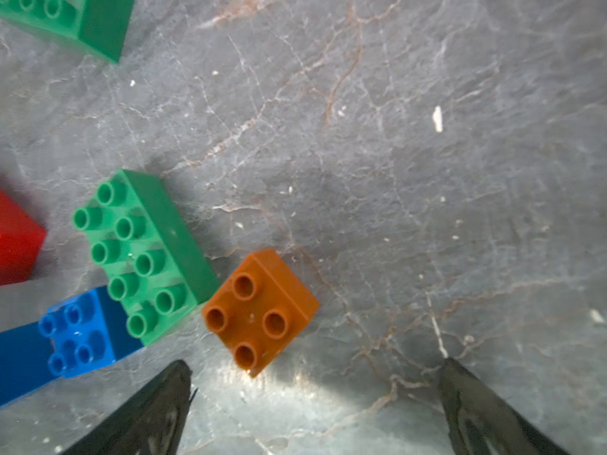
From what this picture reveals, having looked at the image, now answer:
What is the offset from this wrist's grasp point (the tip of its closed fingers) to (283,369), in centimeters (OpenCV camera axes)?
(-1.4, 0.8, 1.8)

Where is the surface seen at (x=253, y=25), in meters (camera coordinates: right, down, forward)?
(-0.022, -0.083, 0.114)

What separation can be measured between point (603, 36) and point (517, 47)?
0.98 inches

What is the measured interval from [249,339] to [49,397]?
0.481 ft

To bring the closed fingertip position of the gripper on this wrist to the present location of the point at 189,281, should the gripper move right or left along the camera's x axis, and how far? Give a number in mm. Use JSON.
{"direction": "left", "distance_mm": 51}

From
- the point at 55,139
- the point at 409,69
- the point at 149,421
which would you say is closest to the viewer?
the point at 149,421

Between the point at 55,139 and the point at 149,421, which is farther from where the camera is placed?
the point at 55,139

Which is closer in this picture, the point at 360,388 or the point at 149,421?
the point at 149,421

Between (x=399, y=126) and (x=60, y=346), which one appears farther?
(x=60, y=346)

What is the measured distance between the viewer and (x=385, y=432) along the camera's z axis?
10.1 centimetres

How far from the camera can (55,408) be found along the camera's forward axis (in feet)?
0.494

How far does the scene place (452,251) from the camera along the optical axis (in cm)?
9.3

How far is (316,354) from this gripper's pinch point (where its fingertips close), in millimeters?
13

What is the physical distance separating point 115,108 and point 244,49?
75mm

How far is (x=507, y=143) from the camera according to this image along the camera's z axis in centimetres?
8.8

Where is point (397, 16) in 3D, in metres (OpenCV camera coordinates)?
(0.037, -0.077, 0.097)

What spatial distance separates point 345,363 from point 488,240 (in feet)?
0.234

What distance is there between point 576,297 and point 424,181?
6.2 cm

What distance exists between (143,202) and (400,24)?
0.123 metres

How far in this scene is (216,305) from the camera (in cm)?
9.4

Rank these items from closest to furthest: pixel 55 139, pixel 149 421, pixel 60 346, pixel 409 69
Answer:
pixel 149 421
pixel 409 69
pixel 60 346
pixel 55 139

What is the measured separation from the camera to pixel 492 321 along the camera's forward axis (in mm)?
90

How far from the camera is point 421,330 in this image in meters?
0.097

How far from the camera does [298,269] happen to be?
0.362 ft

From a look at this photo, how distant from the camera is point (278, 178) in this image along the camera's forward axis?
112 millimetres

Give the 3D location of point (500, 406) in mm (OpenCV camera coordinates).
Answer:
(54, 46, 67)

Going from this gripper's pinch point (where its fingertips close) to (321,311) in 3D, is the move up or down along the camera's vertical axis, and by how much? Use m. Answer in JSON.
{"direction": "up", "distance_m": 0.017}
